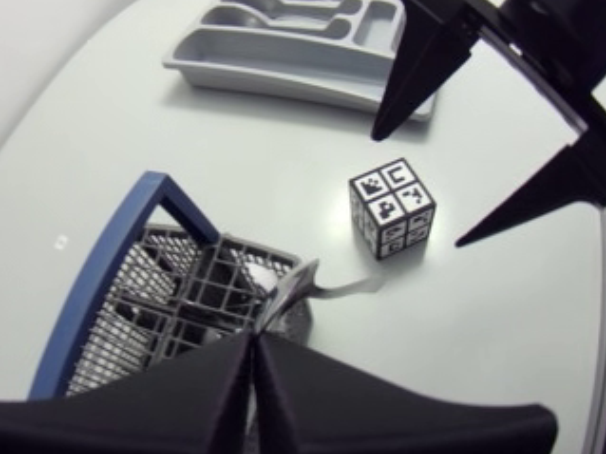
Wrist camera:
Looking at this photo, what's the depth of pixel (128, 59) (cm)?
Depth: 65.3 cm.
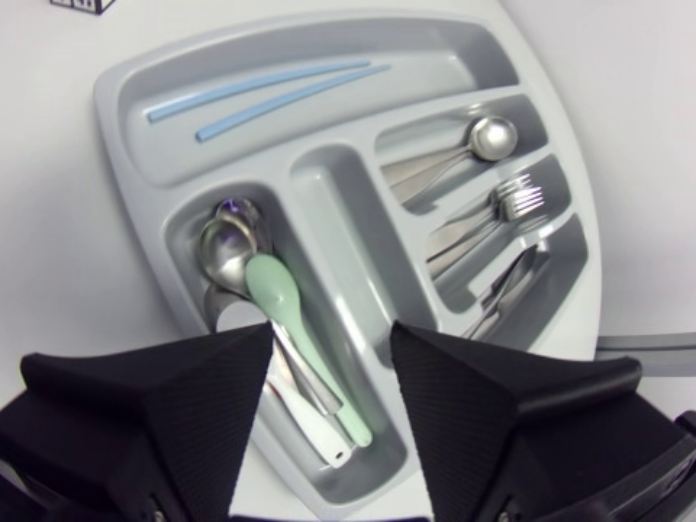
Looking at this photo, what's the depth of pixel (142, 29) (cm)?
Depth: 15.3 cm.
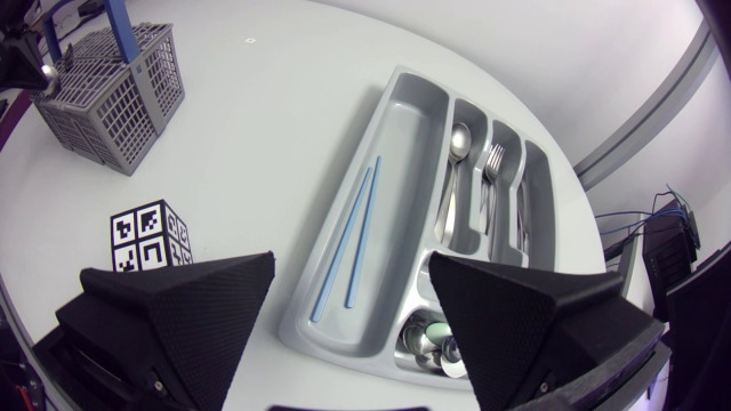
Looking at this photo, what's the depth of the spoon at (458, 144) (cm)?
Depth: 33.5 cm.
